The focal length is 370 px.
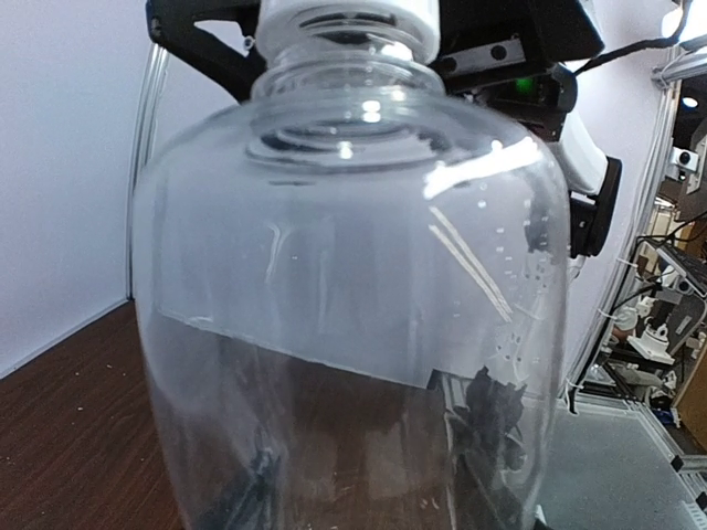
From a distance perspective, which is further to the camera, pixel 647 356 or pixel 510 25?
pixel 647 356

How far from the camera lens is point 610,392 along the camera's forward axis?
779 millimetres

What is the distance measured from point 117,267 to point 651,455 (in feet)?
3.940

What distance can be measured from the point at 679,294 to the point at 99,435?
1100 millimetres

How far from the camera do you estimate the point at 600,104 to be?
1.801 feet

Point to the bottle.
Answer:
(354, 310)

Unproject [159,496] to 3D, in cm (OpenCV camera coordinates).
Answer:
(-23.3, 25.2, 33.1)

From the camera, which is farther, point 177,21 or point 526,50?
point 526,50

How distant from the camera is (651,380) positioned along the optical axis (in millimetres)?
1044

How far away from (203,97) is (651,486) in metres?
1.130

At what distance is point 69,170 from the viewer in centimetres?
49.0

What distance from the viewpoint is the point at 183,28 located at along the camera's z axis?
0.081 m

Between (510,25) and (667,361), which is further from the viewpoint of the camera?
(667,361)

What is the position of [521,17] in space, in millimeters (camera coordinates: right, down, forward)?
(59, -97, 107)

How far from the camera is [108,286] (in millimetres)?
675

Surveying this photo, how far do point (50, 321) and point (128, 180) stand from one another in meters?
0.337

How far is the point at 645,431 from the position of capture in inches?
24.57

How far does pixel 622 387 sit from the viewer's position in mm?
821
